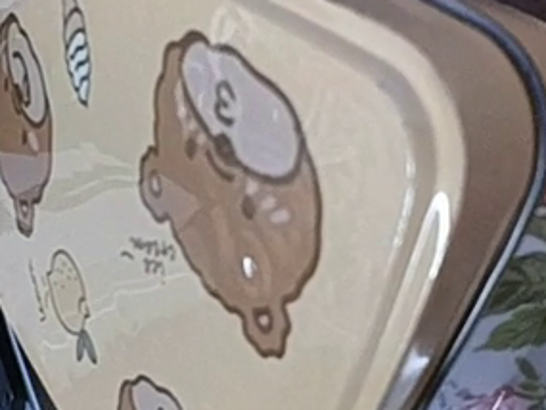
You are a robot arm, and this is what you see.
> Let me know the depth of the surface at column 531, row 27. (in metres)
~0.096 m.
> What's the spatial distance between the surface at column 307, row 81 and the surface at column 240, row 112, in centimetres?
~1.3 cm.
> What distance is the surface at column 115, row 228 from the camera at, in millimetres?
~112 mm.
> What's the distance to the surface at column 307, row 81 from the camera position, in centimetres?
~7.2 cm.
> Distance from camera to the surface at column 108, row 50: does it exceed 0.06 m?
Yes.
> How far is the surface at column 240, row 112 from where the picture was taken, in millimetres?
~82 mm.
